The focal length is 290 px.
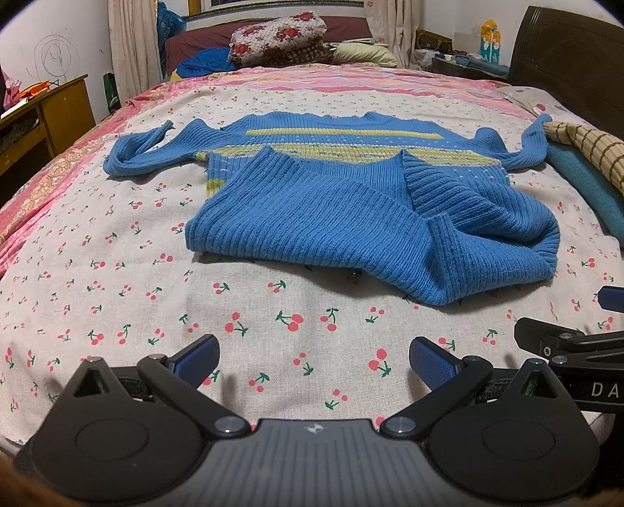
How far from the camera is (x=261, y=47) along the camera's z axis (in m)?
1.295

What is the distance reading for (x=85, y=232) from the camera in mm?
243

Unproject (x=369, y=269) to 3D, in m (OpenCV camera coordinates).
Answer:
(0.036, -0.001, 0.186)

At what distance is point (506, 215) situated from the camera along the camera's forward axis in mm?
179

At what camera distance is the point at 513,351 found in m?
0.158

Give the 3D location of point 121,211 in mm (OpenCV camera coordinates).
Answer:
(-201, -61, 251)

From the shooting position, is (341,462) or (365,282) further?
(365,282)

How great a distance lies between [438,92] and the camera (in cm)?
68.5

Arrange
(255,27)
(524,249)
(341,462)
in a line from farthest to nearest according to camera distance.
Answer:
(255,27), (524,249), (341,462)

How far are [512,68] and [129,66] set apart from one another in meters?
2.560

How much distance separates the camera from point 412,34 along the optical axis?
1541 millimetres

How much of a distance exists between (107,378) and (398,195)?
22.9cm

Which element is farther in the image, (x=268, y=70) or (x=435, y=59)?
(x=435, y=59)

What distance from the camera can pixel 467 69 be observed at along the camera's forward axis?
118.5 centimetres

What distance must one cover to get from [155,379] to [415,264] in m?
0.168

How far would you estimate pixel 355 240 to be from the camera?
19.5 cm

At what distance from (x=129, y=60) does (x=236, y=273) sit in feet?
7.789

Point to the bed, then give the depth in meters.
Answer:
(98, 296), 0.195 meters
